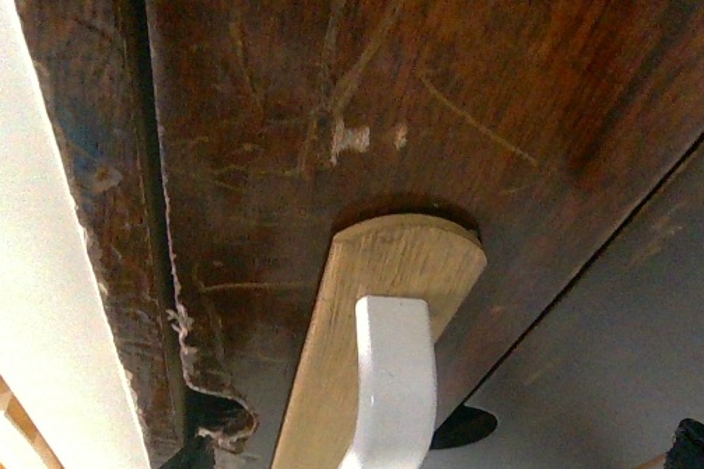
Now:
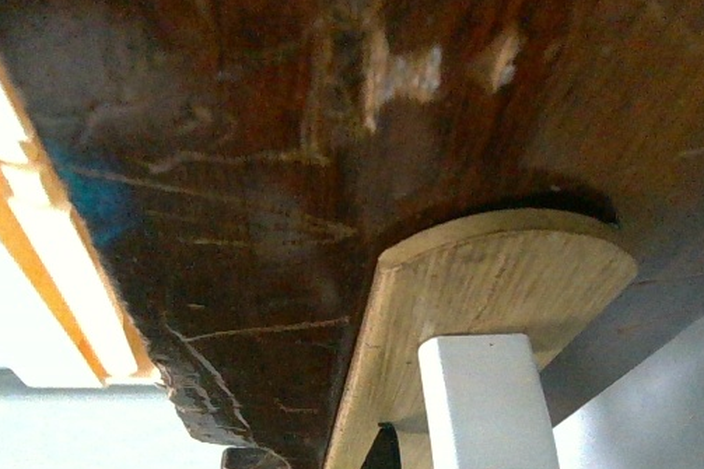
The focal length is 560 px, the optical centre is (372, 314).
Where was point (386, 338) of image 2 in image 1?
moved
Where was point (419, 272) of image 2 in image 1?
moved
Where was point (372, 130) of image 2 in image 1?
moved
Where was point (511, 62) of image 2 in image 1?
moved
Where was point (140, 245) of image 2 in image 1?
on the gripper
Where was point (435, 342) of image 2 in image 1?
moved
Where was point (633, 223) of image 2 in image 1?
on the gripper
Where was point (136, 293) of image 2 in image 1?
on the gripper
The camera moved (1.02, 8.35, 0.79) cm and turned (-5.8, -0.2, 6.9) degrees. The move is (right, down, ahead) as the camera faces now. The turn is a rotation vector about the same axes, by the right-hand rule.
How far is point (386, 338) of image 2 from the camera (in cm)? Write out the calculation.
Match in image 1: it moved, so can't triangulate
Estimated depth ≈ 7.0 cm
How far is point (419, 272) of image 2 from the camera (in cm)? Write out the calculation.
Match in image 1: it moved, so can't triangulate
Estimated depth ≈ 6.0 cm
